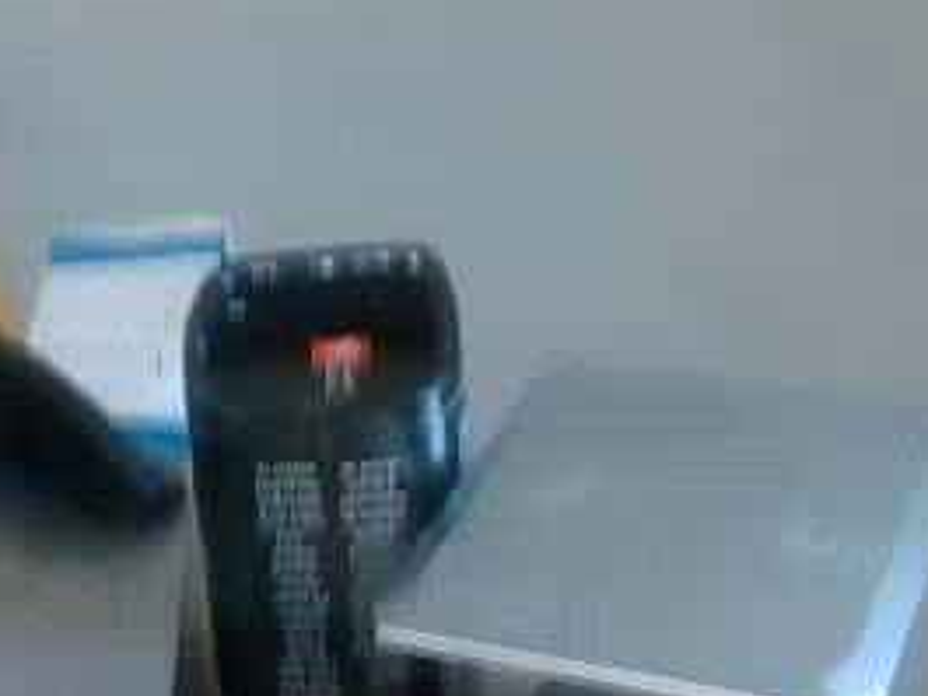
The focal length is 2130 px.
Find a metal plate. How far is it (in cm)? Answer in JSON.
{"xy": [702, 540], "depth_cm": 62.0}
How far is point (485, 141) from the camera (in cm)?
112.1
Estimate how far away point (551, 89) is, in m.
1.104
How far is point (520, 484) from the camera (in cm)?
65.7
